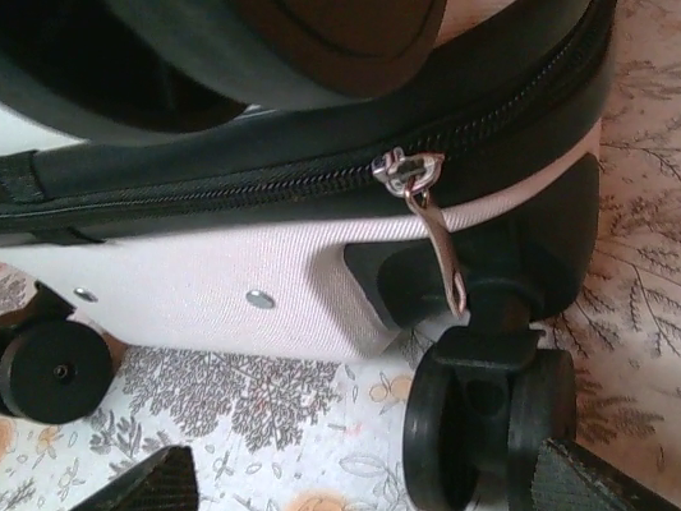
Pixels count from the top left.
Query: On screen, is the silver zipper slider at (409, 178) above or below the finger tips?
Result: above
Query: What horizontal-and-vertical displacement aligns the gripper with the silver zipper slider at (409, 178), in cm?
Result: right: 0.9 / up: 4.8
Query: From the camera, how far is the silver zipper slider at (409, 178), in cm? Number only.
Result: 10.1
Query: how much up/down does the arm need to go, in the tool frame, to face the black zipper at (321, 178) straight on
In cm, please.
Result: up: 4.6
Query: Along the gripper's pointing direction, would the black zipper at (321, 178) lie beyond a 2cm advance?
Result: yes
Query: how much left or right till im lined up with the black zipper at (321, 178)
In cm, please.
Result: left: 1.0
